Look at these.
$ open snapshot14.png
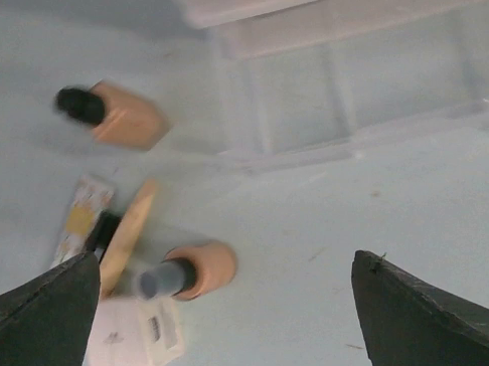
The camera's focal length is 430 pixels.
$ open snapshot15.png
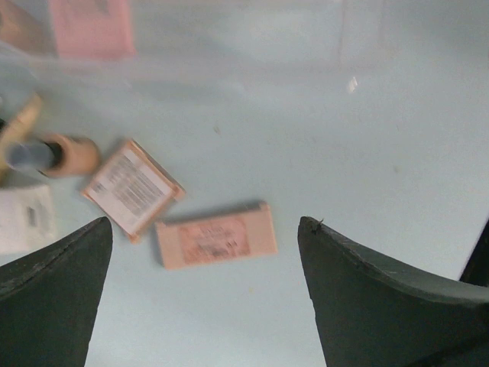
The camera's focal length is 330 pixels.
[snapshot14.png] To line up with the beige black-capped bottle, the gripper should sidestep left.
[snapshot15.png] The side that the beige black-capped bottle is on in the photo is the left.
